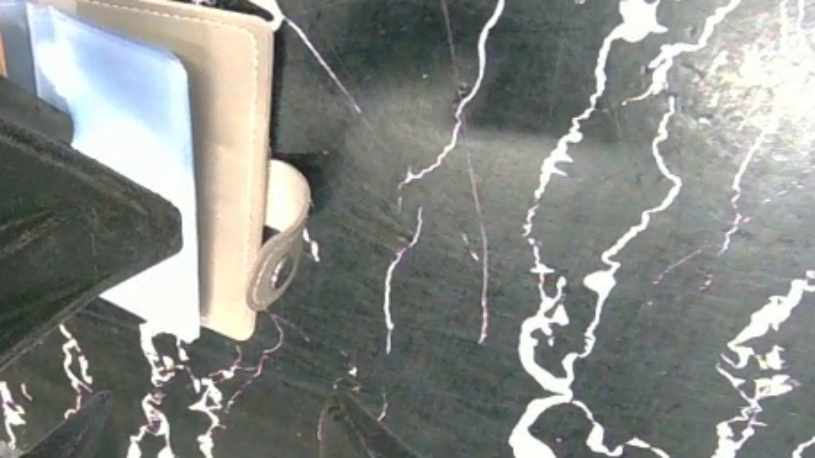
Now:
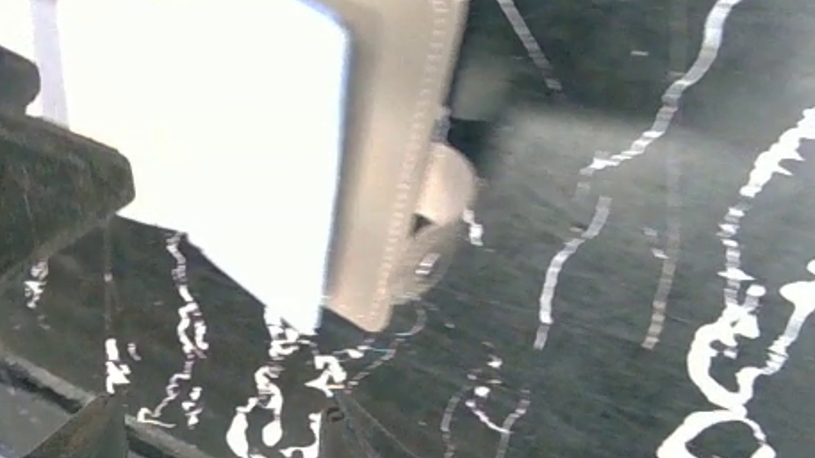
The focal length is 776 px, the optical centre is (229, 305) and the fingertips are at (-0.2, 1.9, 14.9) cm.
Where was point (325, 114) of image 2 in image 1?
[174, 140]
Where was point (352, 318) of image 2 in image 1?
[226, 332]
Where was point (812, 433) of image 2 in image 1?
[631, 408]
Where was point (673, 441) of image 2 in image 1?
[519, 428]
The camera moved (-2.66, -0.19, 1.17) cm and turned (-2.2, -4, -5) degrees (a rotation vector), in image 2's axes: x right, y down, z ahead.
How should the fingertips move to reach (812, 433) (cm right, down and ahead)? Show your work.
In image 1: (631, 408)
Lens distortion: small
With the camera's turn undone = (631, 408) rotated by (2.2, 4, 5) degrees = (690, 419)
Disparity in x = 690 − 812 = -122 px
Pixels from centre = 690 − 229 = 461 px
Depth = (focal length × move right − pixels from centre × move ahead) ÷ disparity = (776 × (-2.66) − 461 × 1.17) ÷ (-122) = (-2064.16 − 539.37) ÷ (-122) = -2603.53 ÷ (-122) = 21.3 cm
Right of the camera ≈ 16.2 cm
Down from the camera ≈ 3.6 cm
Offset = (right, down, depth) − fingertips = (16.2, 3.6, 21.3) − (-0.2, 1.9, 14.9) = (16.4, 1.7, 6.4) cm
Between the fingers? no
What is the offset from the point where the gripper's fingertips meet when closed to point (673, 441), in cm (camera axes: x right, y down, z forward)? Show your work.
In image 1: (519, 428)
Lens distortion: small
With the camera's turn undone = (519, 428) rotated by (2.2, 4, 5) degrees = (569, 428)
Disparity in x = 569 − 673 = -104 px
Pixels from centre = 569 − 229 = 340 px
Depth = (focal length × move right − pixels from centre × move ahead) ÷ disparity = (776 × (-2.66) − 340 × 1.17) ÷ (-104) = (-2064.16 − 397.8) ÷ (-104) = -2461.96 ÷ (-104) = 23.7 cm
Right of the camera = (x − centre x) × depth ÷ focal length = (673 − 229) × 23.7 ÷ 776 = 13.6 cm
Down from the camera = (y − centre y) × depth ÷ focal length = (441 − 305) × 23.7 ÷ 776 = 4.2 cm
Offset = (right, down, depth) − fingertips = (13.6, 4.2, 23.7) − (-0.2, 1.9, 14.9) = (13.8, 2.3, 8.8) cm
Between the fingers? no
